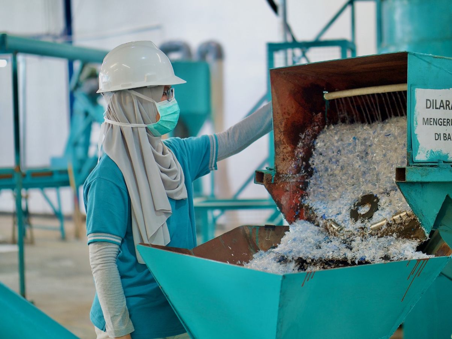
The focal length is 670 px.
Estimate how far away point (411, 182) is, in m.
1.968
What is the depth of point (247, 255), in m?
2.305
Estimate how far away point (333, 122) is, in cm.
249.7
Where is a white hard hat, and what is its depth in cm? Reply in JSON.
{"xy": [136, 67], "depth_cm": 207.0}
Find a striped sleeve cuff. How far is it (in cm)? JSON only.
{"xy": [213, 152], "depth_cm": 238.2}
